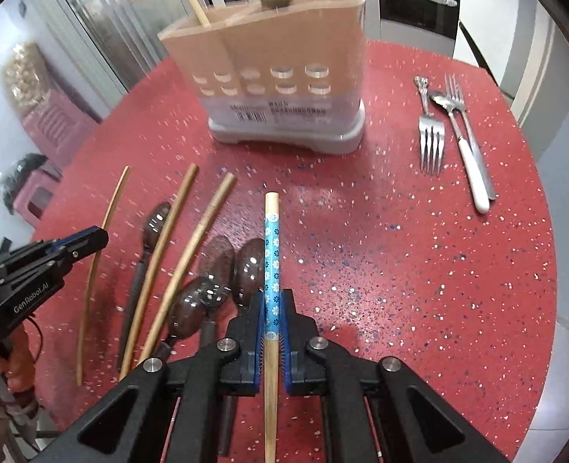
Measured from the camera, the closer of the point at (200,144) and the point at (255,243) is the point at (255,243).
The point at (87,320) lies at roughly 174 mm from the camera.
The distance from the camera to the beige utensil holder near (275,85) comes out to 153 mm.
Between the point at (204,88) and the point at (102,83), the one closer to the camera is the point at (204,88).
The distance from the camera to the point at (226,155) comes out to 228 mm.
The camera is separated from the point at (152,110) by 322 mm.
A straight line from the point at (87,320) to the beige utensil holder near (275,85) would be 285 mm long.
